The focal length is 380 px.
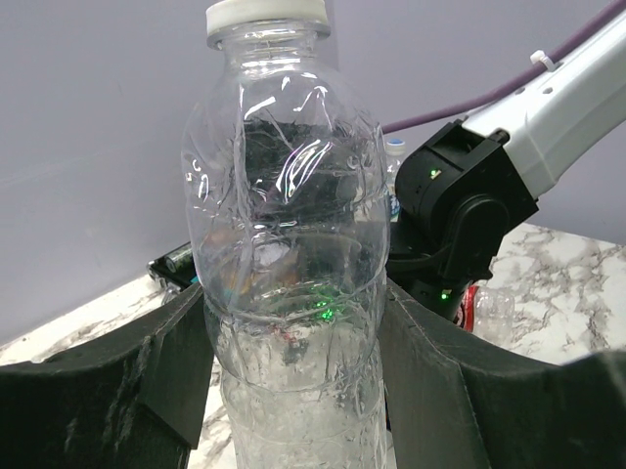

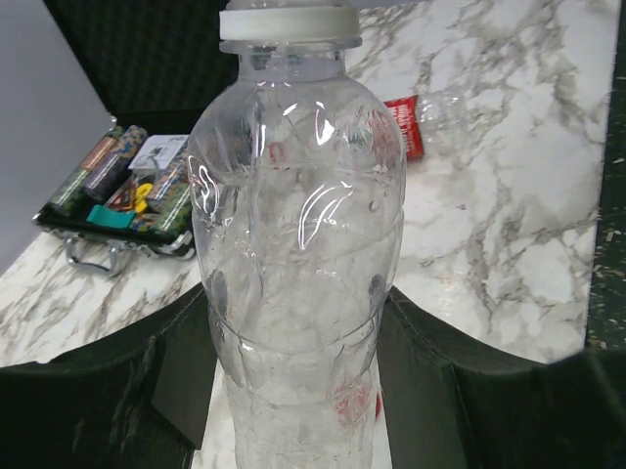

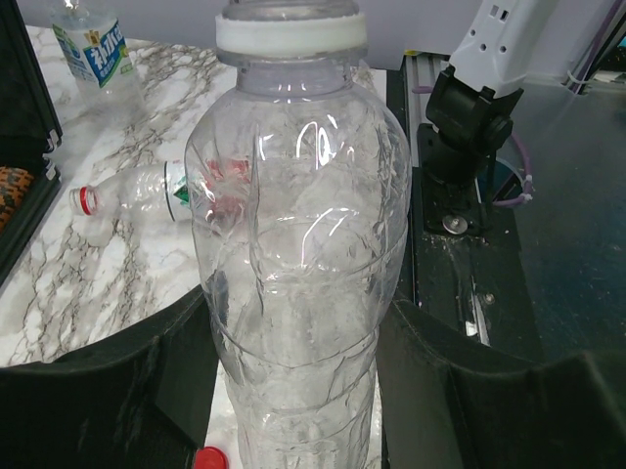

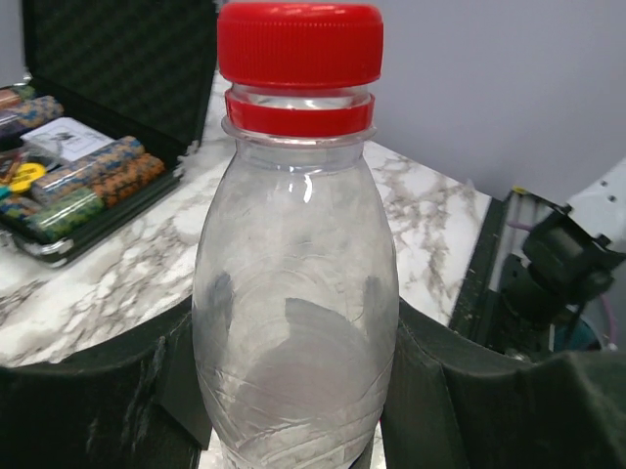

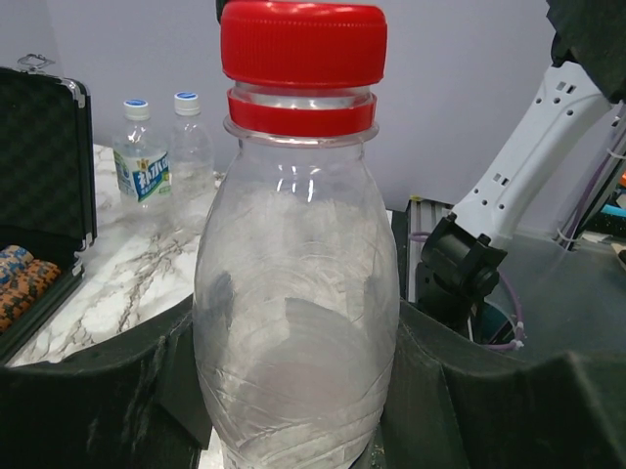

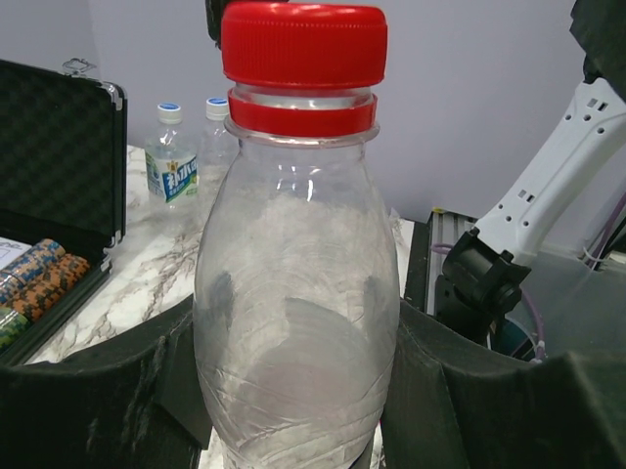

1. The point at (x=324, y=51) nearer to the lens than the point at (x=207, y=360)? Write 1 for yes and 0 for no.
1
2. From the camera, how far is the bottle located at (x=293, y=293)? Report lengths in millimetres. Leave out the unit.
81
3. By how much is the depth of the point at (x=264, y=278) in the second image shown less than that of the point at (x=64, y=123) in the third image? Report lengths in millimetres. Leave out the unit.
437
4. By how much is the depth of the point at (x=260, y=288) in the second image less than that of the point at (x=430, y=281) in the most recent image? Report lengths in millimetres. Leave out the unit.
521
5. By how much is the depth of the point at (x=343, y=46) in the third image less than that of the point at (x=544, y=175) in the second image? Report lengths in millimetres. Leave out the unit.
279
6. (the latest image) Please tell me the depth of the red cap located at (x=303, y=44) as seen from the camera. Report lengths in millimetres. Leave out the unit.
62
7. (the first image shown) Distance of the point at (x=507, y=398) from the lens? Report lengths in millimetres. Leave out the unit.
49
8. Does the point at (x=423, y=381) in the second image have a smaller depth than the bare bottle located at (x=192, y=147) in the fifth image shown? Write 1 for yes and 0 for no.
1
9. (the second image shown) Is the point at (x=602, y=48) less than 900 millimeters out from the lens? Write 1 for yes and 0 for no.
1
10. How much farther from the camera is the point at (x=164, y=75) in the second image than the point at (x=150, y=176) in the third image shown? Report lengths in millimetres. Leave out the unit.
150
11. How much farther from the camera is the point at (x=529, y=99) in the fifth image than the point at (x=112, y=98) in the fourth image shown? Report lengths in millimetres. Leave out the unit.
104
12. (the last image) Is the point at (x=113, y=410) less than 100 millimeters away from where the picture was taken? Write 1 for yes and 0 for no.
1
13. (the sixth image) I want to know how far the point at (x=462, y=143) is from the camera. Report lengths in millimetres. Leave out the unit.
692
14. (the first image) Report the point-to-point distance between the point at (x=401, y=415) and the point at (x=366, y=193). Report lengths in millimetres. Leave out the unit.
63
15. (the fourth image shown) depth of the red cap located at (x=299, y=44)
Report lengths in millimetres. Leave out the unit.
61
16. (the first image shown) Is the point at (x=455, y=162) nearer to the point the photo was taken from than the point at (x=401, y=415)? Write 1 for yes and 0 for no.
0
